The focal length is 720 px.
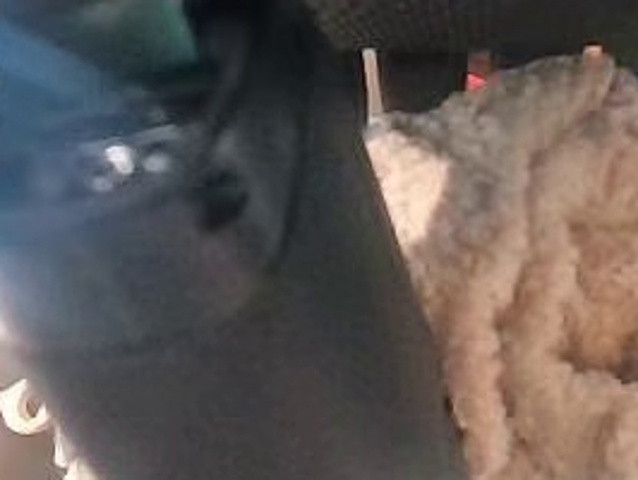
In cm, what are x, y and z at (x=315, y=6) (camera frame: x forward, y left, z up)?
(6.5, 0.0, 2.0)

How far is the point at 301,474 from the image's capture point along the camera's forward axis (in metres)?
0.073

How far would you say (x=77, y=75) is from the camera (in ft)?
0.199

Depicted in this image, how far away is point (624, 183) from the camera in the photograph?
0.076 meters

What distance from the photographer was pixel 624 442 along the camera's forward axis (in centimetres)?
7.3

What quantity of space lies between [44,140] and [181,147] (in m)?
0.010

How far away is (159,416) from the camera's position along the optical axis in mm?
69

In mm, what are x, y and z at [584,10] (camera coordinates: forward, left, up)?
(68, -26, 23)

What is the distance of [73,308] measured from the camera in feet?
0.206

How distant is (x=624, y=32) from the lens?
7.1cm

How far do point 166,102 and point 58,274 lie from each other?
0.016 meters

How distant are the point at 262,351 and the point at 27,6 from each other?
3.2 centimetres

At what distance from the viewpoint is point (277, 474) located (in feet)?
0.240

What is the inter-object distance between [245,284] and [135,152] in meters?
0.013

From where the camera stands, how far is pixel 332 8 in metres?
0.068

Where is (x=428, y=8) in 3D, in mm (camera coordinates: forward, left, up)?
(68, -11, 22)
